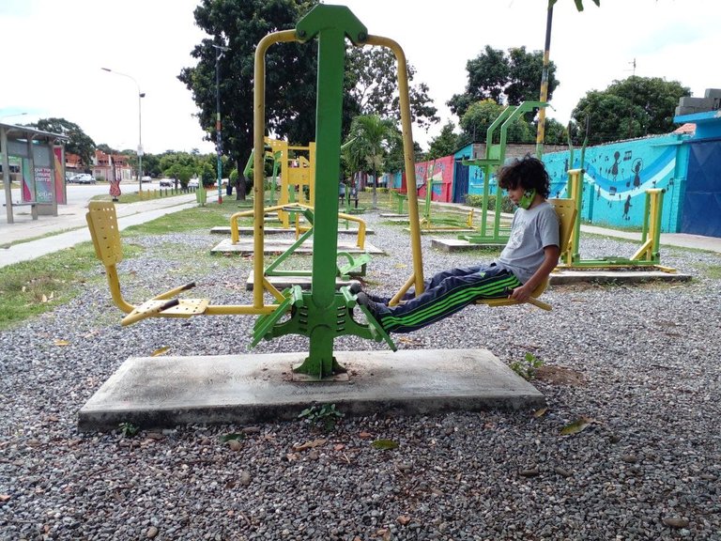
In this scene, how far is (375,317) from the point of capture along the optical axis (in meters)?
2.89

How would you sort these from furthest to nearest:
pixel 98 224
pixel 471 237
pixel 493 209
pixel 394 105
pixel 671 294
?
1. pixel 394 105
2. pixel 493 209
3. pixel 471 237
4. pixel 671 294
5. pixel 98 224

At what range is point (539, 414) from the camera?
283cm

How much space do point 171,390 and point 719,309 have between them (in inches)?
201

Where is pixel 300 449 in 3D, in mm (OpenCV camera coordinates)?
(-265, 794, 2479)

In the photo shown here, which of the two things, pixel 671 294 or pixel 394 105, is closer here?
pixel 671 294

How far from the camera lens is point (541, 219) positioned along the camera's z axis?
298 centimetres

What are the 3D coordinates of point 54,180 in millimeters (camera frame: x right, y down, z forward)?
(-8872, -2603, 16219)

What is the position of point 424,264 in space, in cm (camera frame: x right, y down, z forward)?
(93, -9, 809)

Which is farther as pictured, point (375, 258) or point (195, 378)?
point (375, 258)

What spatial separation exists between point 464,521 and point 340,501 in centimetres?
46

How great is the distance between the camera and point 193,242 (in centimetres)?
1001

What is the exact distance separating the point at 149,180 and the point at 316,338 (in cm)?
7962

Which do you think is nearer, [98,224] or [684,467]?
[684,467]

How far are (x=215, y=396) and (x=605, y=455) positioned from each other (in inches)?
72.1

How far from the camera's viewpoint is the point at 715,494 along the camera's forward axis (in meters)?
2.16

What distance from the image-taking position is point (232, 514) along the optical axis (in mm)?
2016

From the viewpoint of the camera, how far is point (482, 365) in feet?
10.8

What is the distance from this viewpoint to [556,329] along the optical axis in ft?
15.2

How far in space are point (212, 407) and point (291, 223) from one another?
12.0 m

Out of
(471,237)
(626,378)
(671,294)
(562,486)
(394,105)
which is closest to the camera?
(562,486)

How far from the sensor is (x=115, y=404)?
8.79 ft

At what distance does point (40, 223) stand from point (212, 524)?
14255 millimetres
